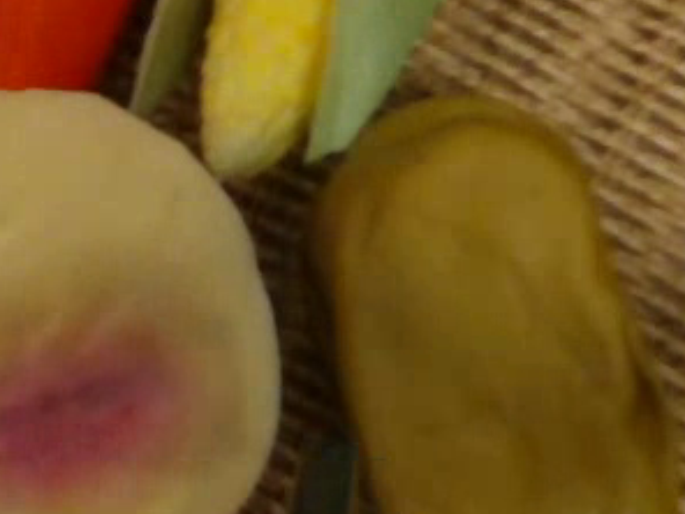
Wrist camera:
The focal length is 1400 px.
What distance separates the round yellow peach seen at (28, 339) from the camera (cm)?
19.8

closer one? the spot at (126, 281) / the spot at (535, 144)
spot at (126, 281)

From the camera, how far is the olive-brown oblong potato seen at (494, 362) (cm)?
24.3

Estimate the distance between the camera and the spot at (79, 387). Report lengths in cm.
20.0

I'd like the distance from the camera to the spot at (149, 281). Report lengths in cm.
20.2

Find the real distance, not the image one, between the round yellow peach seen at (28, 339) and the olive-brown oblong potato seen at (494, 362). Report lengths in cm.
8.4

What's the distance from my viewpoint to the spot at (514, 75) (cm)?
28.6

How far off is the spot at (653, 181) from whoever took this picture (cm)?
28.3

